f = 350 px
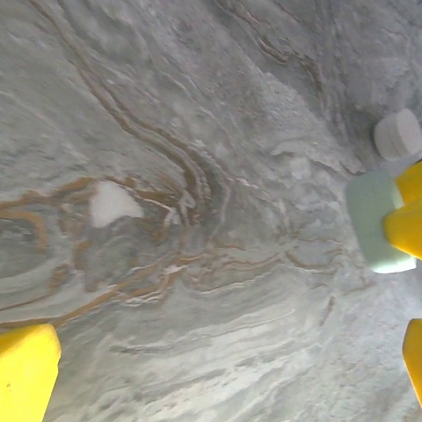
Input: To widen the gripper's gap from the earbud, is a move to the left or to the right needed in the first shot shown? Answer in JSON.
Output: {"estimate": "left"}
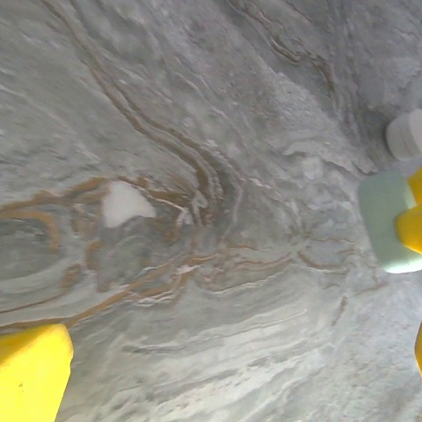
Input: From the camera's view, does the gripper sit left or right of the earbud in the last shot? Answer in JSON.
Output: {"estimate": "left"}
